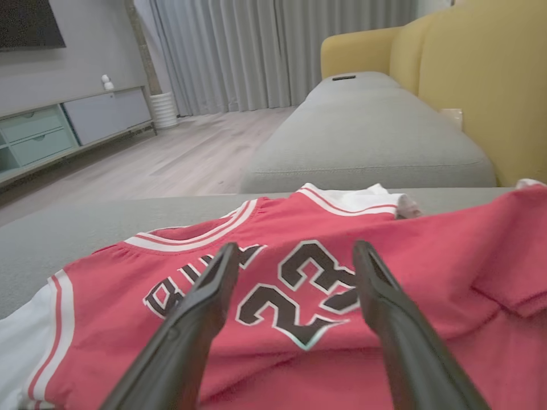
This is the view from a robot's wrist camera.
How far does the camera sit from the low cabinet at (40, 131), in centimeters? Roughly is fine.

about 197 centimeters

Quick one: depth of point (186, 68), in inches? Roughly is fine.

about 151 inches

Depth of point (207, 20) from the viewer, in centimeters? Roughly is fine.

about 352 centimeters

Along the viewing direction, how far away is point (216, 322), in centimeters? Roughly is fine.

about 8 centimeters

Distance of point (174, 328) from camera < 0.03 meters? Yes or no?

no

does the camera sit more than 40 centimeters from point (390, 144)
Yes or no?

yes

